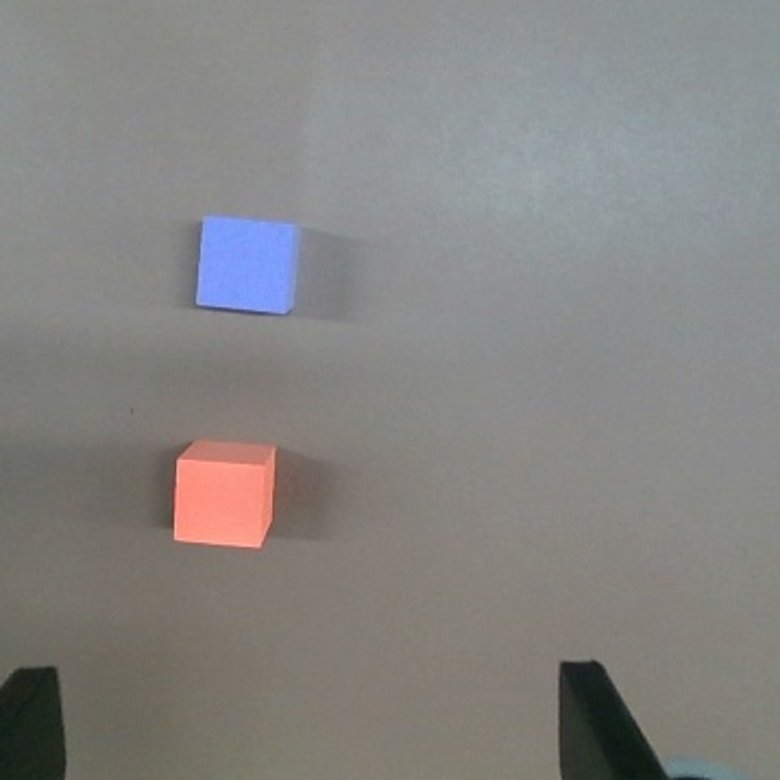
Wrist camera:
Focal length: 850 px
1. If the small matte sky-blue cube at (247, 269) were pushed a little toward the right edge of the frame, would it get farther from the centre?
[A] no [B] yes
[A]
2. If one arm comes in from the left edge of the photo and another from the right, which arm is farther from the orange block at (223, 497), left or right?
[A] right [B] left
[A]
